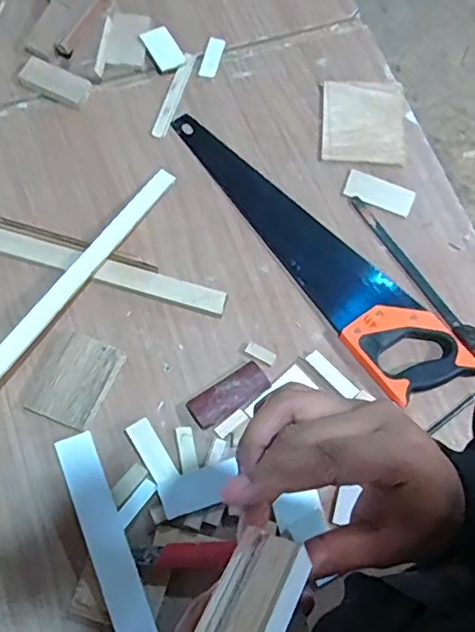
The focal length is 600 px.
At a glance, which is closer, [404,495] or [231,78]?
[404,495]

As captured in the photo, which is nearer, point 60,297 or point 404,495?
point 404,495

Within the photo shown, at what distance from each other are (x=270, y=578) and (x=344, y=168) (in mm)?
729

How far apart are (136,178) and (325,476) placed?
0.689m

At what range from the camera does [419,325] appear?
0.747 metres

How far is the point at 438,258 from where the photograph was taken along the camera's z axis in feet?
2.661

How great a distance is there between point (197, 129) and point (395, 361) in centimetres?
43.3

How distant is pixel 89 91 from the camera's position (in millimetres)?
910

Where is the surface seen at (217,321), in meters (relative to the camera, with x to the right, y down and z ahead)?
(-0.025, 0.011, 0.763)

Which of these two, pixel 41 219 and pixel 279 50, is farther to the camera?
pixel 279 50

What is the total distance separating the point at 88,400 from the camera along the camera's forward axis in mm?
708

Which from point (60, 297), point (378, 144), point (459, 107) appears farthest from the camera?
point (459, 107)

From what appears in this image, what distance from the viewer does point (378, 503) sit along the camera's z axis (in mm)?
267

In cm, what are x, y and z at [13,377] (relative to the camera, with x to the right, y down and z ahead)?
(-27.2, 7.8, 73.2)

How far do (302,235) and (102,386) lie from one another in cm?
33.0

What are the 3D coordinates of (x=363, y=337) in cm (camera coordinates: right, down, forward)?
(15.7, 3.0, 74.1)

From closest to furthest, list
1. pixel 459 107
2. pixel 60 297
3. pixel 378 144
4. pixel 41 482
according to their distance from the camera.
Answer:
pixel 41 482 → pixel 60 297 → pixel 378 144 → pixel 459 107

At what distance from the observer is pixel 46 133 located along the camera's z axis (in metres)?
0.891

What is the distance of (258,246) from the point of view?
0.813 metres

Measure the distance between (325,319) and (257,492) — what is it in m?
0.545

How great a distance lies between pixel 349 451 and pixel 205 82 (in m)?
0.792

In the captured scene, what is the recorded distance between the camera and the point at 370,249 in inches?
31.94

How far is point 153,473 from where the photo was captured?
669 mm
